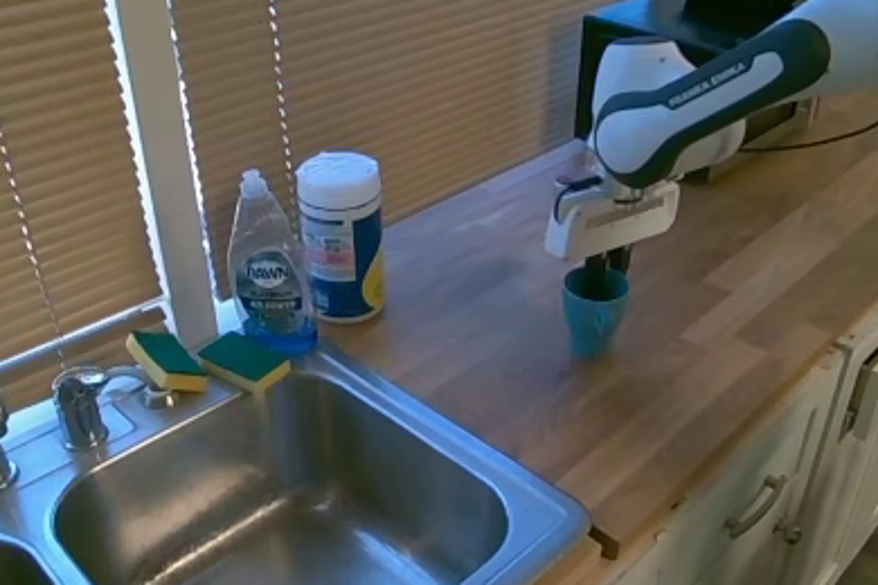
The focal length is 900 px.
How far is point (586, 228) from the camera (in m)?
1.06
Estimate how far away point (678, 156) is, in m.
0.90
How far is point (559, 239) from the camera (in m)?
1.05
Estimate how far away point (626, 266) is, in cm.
114.1
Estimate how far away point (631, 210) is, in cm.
109.5
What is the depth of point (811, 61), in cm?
76.8
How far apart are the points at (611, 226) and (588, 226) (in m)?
0.04
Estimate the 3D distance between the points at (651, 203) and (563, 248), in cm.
14.7
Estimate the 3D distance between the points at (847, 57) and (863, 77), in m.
0.03
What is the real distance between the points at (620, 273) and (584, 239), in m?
0.11
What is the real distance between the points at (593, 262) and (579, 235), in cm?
6.9
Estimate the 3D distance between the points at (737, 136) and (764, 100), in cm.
15.5
